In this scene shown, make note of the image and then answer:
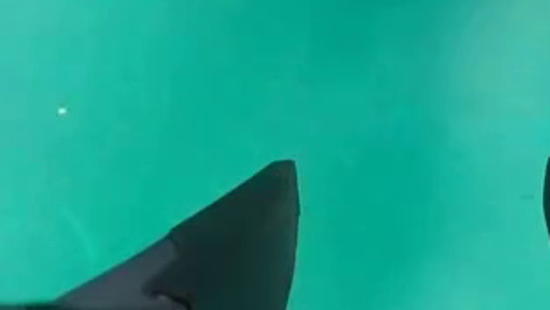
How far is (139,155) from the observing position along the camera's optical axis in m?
0.28

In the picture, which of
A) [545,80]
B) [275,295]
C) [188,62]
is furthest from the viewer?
[188,62]

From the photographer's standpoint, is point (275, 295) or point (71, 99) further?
point (71, 99)

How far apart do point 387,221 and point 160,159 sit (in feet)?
0.35

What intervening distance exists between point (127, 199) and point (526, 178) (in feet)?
0.59

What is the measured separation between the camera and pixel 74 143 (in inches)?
11.08

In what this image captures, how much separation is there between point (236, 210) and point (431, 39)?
187 mm

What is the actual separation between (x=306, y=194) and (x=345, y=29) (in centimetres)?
7.7

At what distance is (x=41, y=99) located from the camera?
0.28m

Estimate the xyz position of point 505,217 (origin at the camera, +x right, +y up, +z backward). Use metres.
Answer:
(0.100, -0.028, -0.239)

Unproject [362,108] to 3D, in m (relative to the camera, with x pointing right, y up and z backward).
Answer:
(0.040, 0.021, -0.252)

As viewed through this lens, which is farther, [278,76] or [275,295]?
[278,76]

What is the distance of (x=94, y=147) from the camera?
279 mm

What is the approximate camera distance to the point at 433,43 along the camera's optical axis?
0.24 m

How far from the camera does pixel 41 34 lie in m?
0.28

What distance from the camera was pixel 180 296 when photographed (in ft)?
0.21

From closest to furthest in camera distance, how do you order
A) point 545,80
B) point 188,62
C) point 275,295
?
point 275,295
point 545,80
point 188,62

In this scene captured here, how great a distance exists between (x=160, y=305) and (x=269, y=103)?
0.669 feet

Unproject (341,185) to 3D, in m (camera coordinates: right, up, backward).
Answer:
(0.030, -0.013, -0.255)

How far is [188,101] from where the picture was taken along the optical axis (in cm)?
27.0

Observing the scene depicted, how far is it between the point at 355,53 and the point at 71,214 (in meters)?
0.15

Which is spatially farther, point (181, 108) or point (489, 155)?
point (181, 108)

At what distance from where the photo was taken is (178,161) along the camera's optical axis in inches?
10.66
